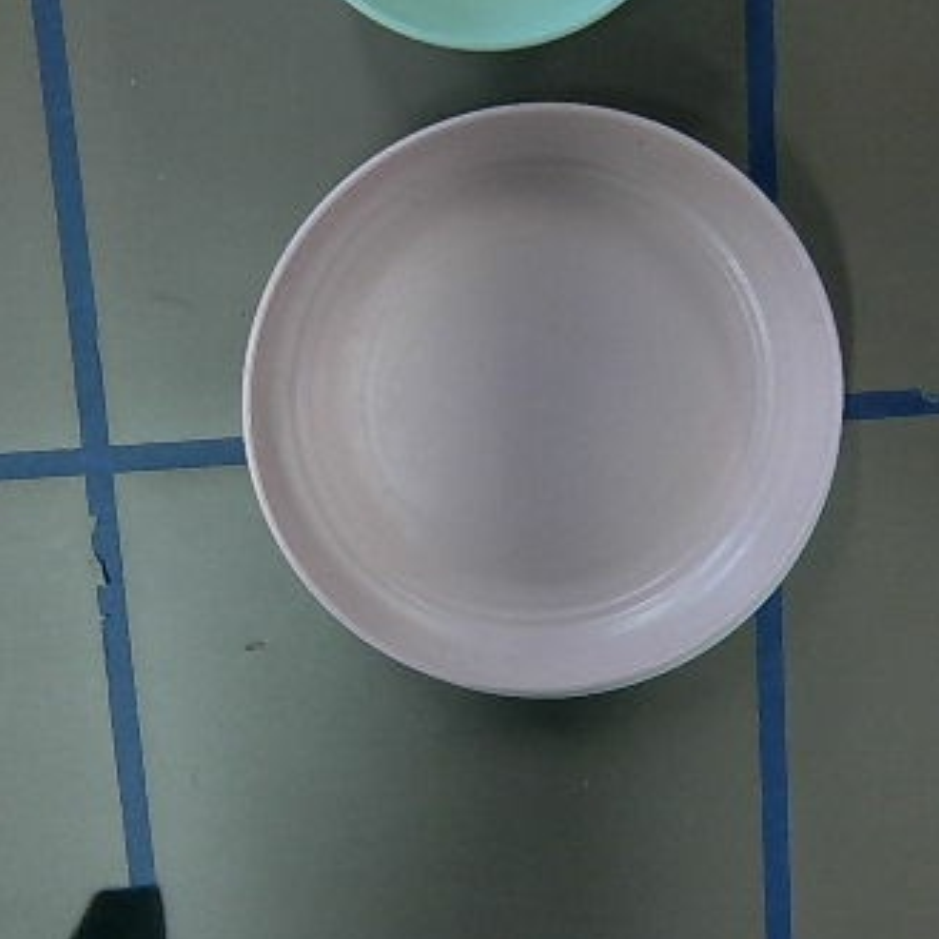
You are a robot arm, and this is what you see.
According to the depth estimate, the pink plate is 46.7 cm from the camera.
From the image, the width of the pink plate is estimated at 20.0 cm.
